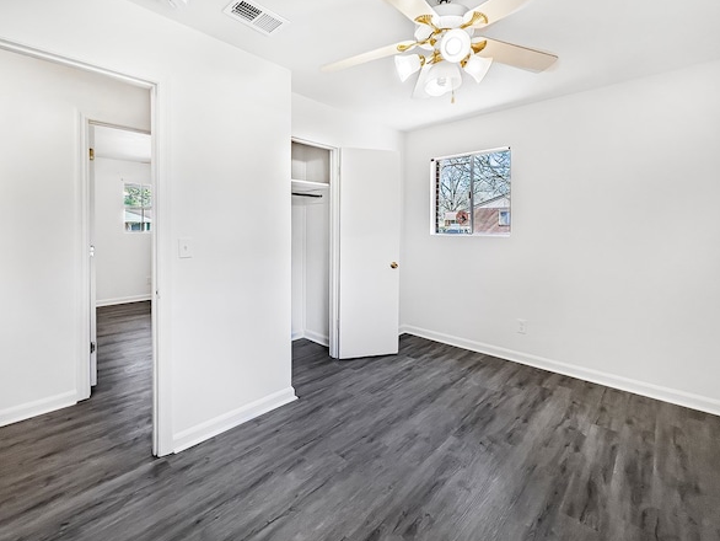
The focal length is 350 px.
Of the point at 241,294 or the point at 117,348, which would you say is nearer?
the point at 241,294

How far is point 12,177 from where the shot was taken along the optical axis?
93.3 inches

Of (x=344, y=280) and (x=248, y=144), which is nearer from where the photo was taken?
(x=248, y=144)

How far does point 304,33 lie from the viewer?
85.7 inches

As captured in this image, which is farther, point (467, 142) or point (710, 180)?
point (467, 142)

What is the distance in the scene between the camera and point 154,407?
2073 millimetres

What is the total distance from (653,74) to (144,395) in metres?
4.70

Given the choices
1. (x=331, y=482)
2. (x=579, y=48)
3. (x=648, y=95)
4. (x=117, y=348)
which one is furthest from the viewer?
(x=117, y=348)

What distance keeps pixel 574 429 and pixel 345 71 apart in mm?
3025

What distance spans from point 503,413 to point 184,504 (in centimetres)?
210

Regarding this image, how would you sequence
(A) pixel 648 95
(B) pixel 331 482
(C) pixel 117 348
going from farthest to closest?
1. (C) pixel 117 348
2. (A) pixel 648 95
3. (B) pixel 331 482

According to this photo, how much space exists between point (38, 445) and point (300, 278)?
8.83 ft

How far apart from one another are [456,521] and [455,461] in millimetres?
446

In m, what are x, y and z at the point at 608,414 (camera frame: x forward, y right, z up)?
(2.63, 1.81, -1.05)

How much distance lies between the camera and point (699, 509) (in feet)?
5.70

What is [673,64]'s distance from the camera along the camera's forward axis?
2.62 meters

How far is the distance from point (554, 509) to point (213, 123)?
2.84 m

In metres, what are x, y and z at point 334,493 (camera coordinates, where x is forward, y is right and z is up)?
(1.80, -0.13, -1.13)

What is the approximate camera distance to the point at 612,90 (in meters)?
2.96

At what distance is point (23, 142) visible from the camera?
240 centimetres

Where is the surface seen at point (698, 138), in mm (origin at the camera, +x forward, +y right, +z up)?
(2649, 2472, 965)

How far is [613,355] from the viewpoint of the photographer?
308 cm

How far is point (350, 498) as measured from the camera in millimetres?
1769
